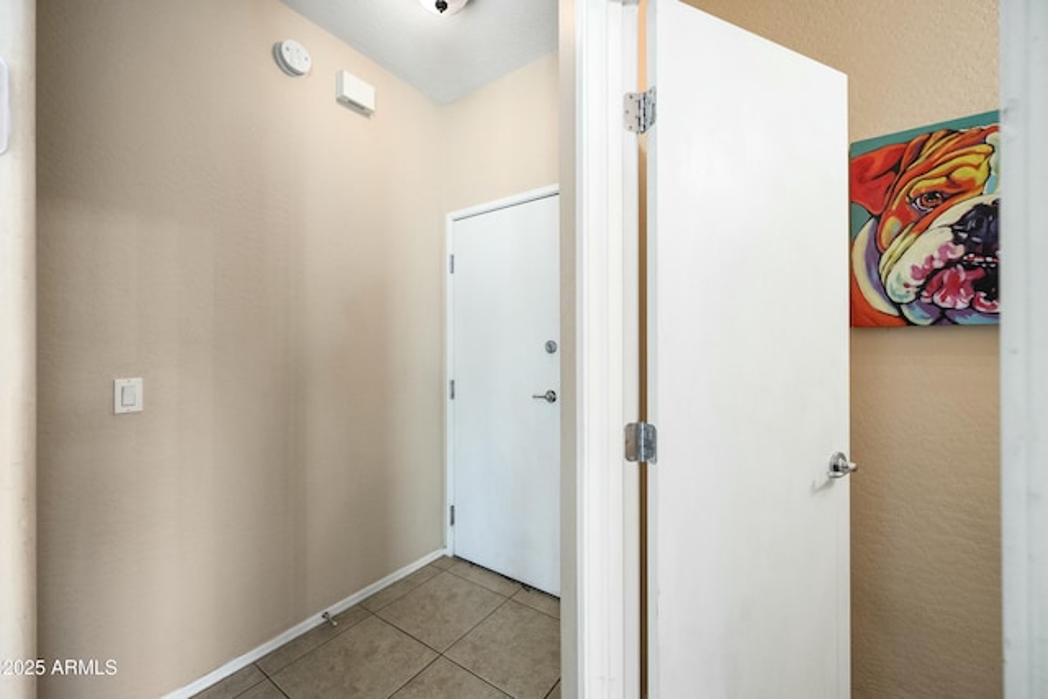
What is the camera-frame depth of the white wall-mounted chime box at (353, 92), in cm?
189.5
